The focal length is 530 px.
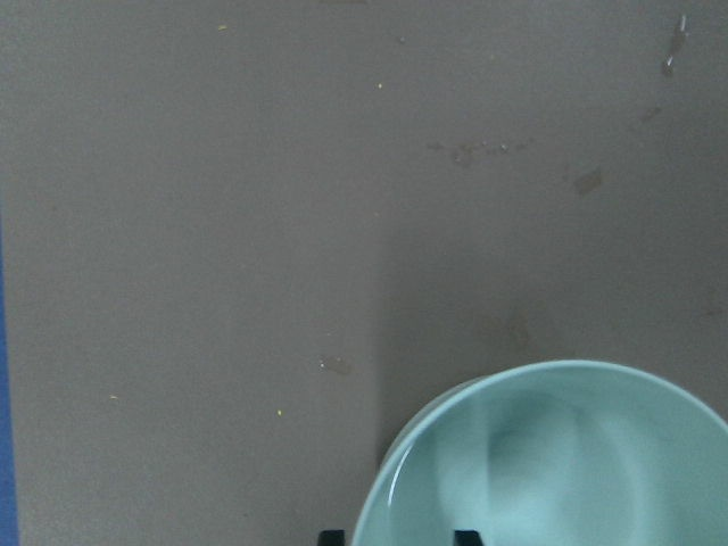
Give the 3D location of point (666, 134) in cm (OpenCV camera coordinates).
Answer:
(10.9, -5.1, 19.1)

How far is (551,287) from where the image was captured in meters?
0.19

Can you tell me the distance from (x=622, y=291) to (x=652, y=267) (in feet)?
0.05

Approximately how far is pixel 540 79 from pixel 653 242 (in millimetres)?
72

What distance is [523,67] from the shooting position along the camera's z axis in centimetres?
18.6

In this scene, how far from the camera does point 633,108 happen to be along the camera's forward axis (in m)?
0.19

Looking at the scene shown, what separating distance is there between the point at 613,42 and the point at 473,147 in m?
0.06

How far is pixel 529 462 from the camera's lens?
7.19 inches

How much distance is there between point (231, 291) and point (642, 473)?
0.502 feet

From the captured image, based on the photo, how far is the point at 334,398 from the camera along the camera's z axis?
0.597 feet

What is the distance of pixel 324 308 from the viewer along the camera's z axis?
18.1cm

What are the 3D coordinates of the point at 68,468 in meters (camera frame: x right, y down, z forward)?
(-0.098, 0.064, 0.175)

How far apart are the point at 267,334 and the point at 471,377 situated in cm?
7.2

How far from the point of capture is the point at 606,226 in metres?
0.19

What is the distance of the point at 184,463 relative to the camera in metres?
0.18

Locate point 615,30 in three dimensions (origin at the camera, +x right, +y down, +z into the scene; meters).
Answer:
(0.090, -0.088, 0.189)

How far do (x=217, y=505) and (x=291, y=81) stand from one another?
14.6 cm

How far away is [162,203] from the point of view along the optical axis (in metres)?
0.18
